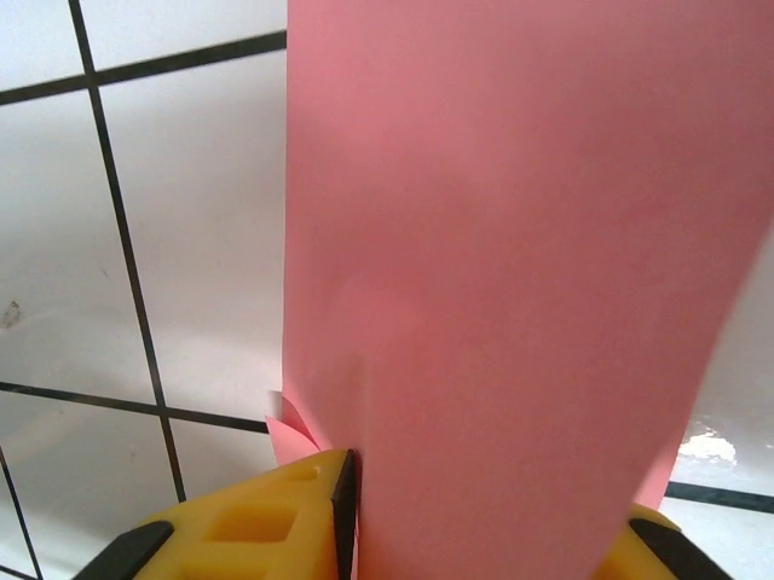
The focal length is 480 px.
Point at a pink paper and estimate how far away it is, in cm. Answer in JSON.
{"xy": [530, 199], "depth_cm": 9.1}
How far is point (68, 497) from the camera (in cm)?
19.0
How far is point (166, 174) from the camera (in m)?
0.128
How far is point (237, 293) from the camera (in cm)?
13.0
